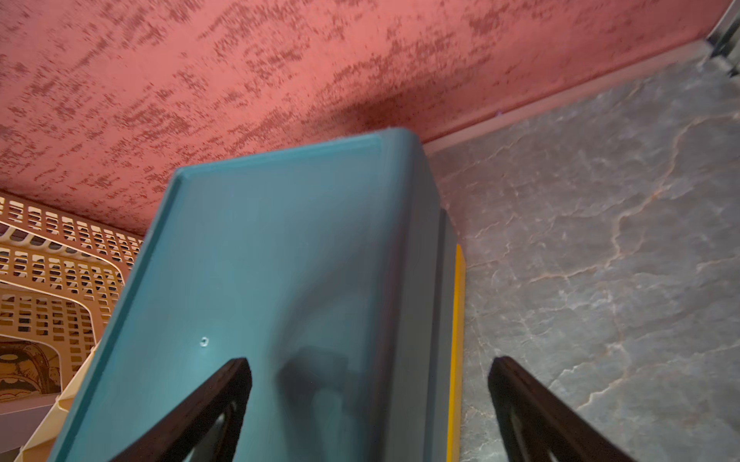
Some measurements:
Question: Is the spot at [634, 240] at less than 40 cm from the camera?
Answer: Yes

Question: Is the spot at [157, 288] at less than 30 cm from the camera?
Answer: Yes

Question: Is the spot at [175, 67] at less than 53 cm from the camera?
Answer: Yes

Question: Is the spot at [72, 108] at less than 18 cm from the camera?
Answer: No

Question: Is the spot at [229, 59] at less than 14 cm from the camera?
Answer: No

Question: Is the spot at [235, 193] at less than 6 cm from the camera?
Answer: No

